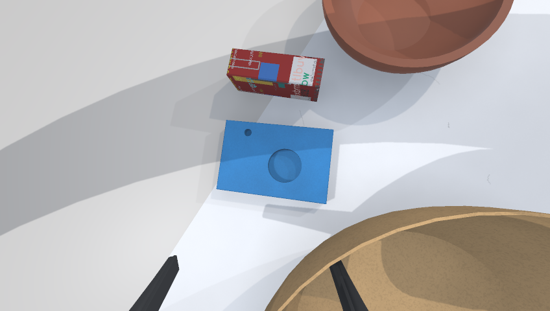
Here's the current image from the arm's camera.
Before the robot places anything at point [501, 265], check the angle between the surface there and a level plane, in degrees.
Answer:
57
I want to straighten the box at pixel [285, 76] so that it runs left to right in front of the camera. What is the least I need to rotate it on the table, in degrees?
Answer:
11
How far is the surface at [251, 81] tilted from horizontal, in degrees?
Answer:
89
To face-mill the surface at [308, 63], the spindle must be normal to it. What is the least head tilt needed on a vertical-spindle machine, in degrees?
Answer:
0
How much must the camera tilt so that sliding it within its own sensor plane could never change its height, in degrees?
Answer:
9
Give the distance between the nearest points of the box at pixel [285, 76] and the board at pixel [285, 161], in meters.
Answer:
0.02
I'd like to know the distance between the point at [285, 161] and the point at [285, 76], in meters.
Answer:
0.06
